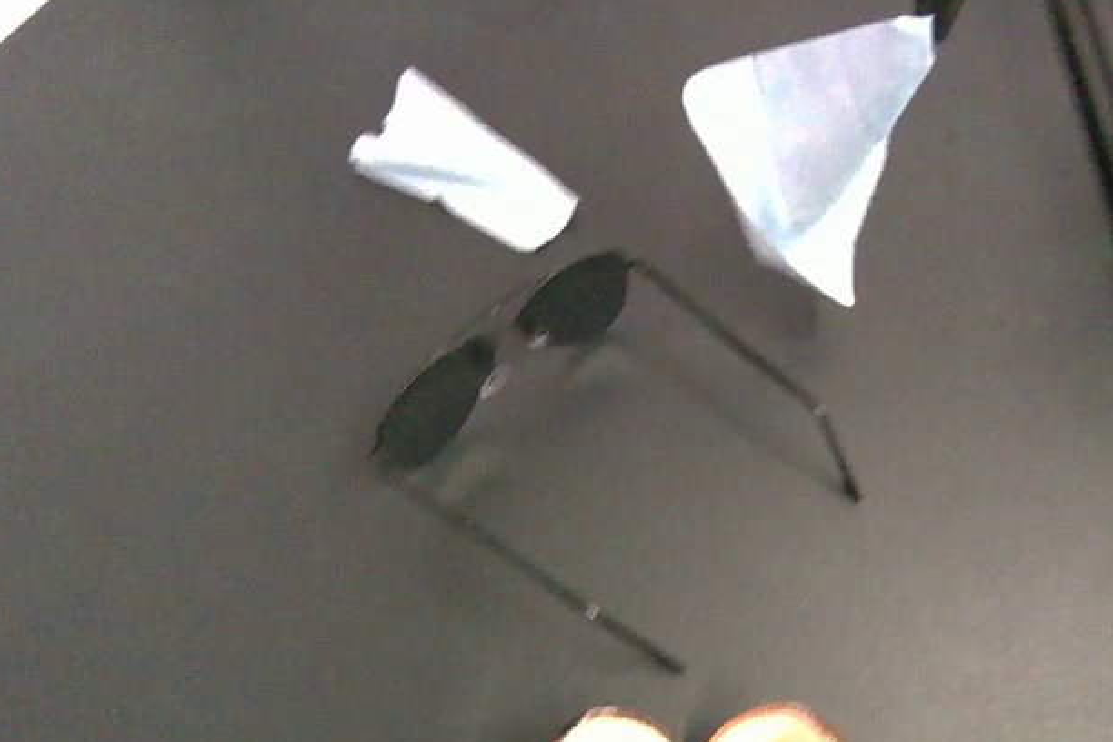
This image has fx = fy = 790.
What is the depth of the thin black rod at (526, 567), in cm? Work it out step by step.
Actual size ≈ 13.0 cm
Edges: (420, 495), (681, 673)
Size in pixels = √((681 - 420)² + (673 - 495)²) = 316 px
Distance = focal length · actual size / size in pixels = 790 · 13.0 / 316 = 32.5 cm
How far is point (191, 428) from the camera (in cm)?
34.6
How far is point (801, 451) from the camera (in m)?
0.350
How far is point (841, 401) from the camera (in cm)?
36.7
